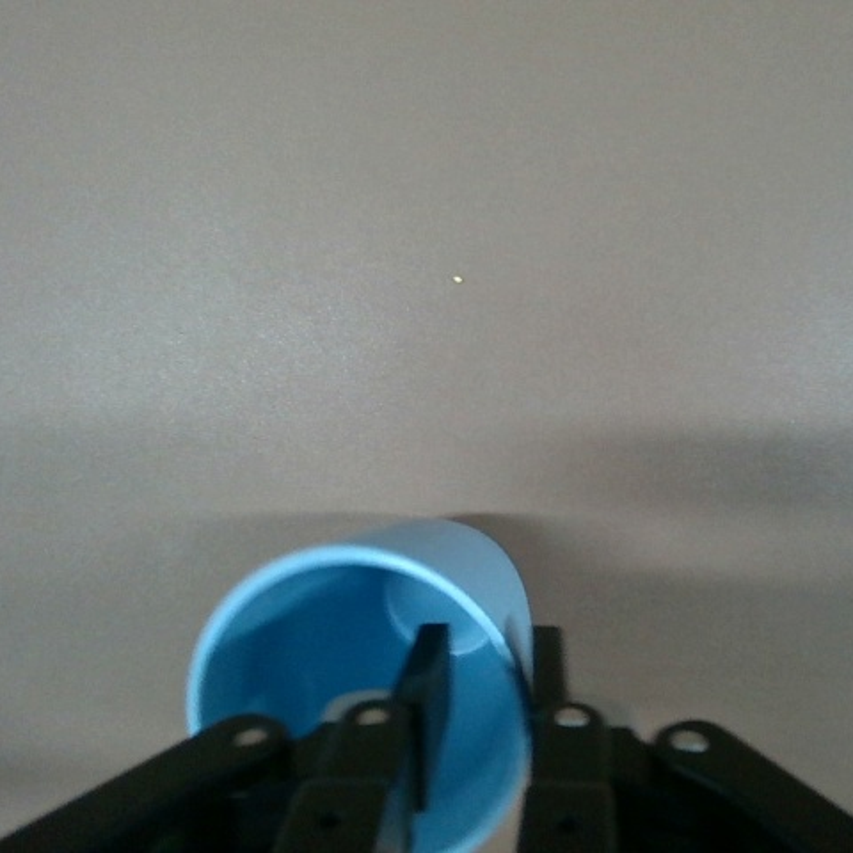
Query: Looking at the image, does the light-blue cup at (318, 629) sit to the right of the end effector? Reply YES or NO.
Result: NO
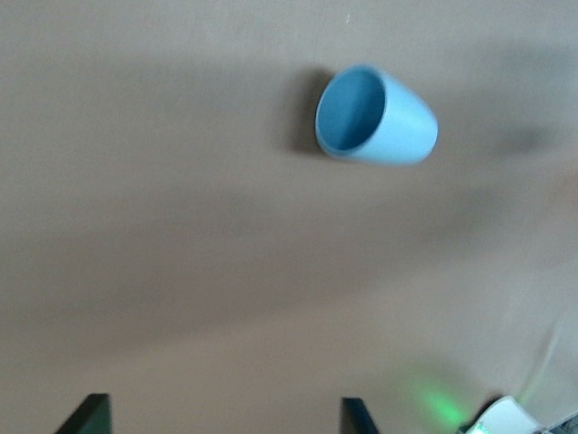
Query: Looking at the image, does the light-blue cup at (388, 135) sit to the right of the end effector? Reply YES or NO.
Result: YES
